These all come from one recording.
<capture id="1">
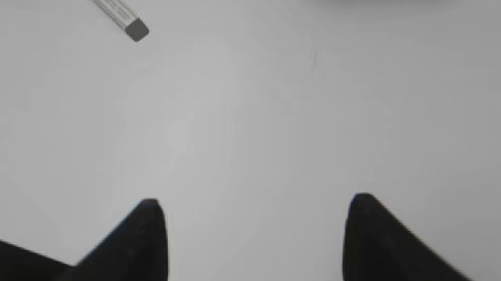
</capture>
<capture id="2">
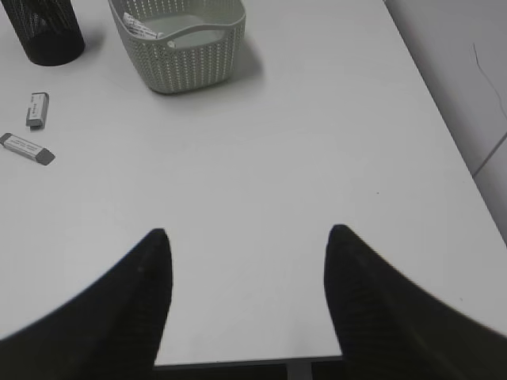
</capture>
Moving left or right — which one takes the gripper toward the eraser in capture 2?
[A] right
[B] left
[B]
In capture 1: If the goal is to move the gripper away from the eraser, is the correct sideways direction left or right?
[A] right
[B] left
[A]
